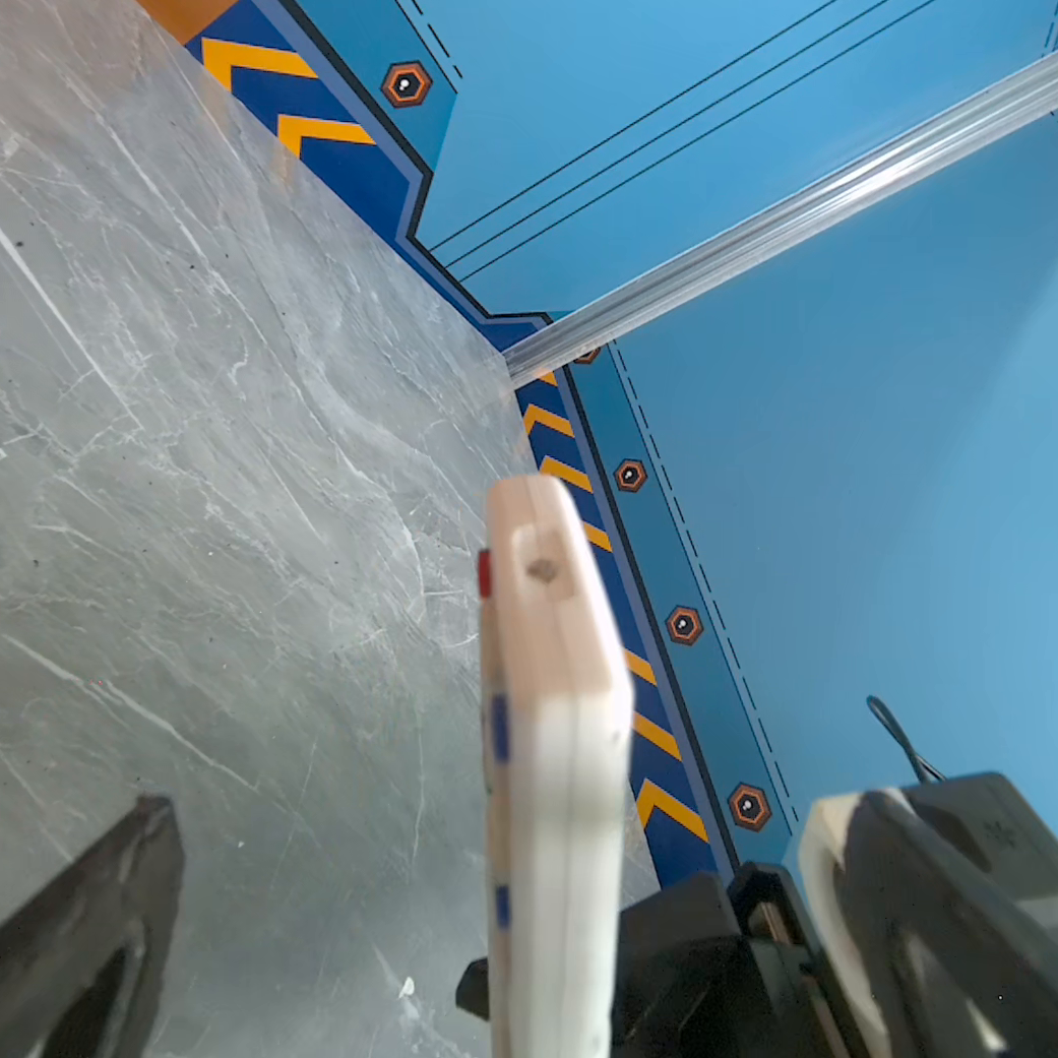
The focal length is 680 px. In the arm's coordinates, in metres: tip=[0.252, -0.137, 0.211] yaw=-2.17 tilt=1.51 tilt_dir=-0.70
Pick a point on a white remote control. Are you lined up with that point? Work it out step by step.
White remote control: pixel (554, 656)
Spot straight below the gripper: (512, 838)
Error right in the image: about -0.024 m (measured in the arm's xy plane; from this camera angle, the point appears right of the landing spot)
Error up in the image: about 0.003 m
Image right, in the arm's axes = (cos(yaw), sin(yaw)) = (cos(-2.17), sin(-2.17)) = (-0.564, -0.826)
Image up, in the arm's axes = (-sin(yaw), cos(yaw)) = (0.826, -0.564)
Move = error right * image right + error up * image up = -0.024 * (-0.564, -0.826) + 0.003 * (0.826, -0.564) = (0.016, 0.018) m
Target = tip + move = (0.252, -0.137) + (0.016, 0.018) = (0.268, -0.119) m
Distance to move = sqrt(0.016^2 + 0.018^2) = 0.024 m
Lined up (within 0.02 m)? 0.024 >= 0.02, so no
